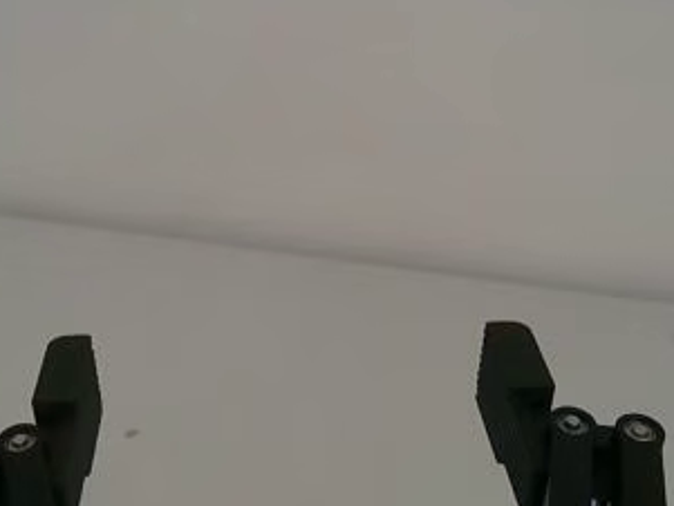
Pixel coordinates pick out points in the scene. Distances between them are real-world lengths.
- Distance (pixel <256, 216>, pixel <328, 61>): 11 centimetres.
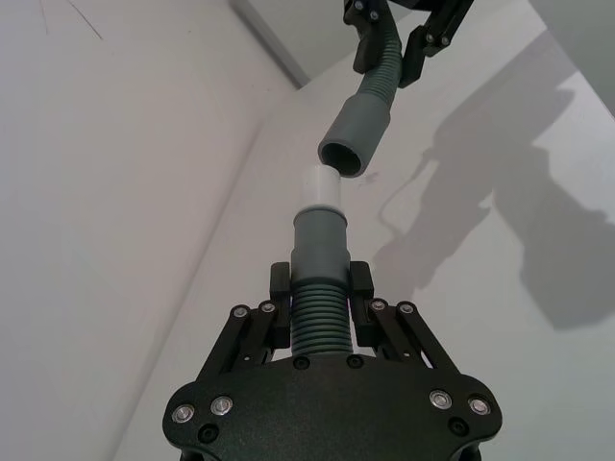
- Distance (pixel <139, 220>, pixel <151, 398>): 27 centimetres.
